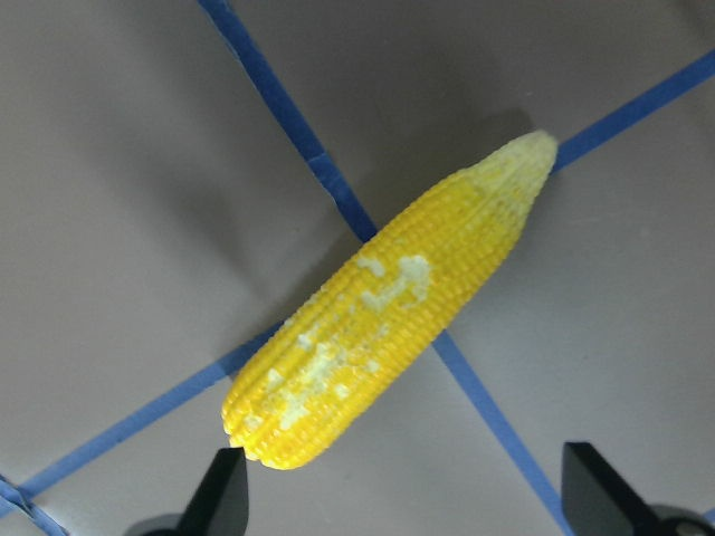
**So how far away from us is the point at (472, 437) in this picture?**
0.276 metres from the camera.

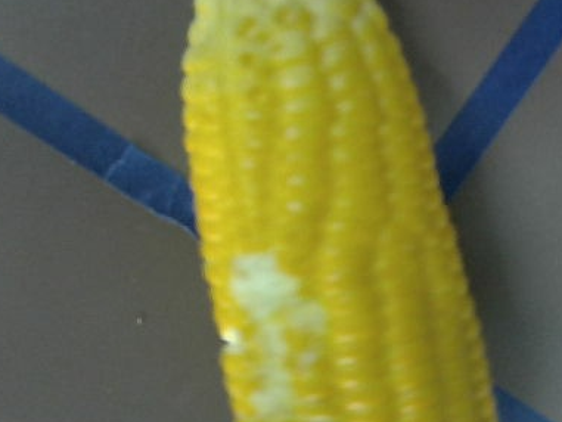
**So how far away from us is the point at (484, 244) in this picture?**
0.161 metres from the camera.

